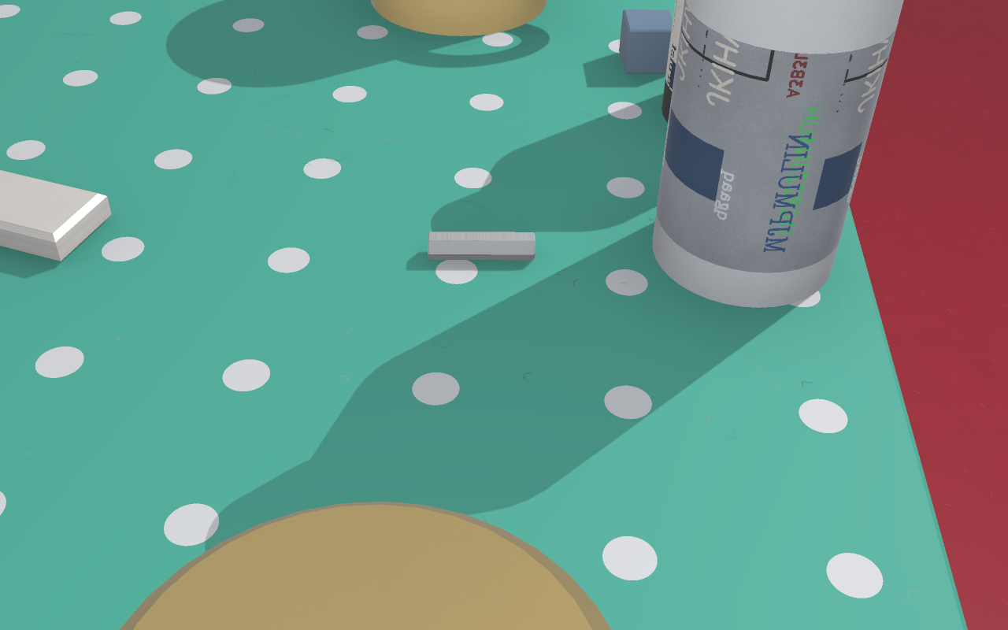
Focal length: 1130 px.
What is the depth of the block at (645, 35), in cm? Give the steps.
Real size ≈ 2.8 cm
Edge pixels: (645, 9), (645, 73)
Size in the image = 73 - 9 = 64 px
Distance = focal length * real size / size in the image = 1130 * 2.8 / 64 = 49.4 cm
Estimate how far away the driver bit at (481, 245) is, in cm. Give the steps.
Real size ≈ 3.7 cm
Edge pixels: (428, 245), (535, 245)
Size in the image = 535 - 428 = 107 px
Distance = focal length * real size / size in the image = 1130 * 3.7 / 107 = 39.1 cm
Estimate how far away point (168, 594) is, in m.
0.156
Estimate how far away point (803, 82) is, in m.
0.326
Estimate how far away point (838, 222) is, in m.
0.371
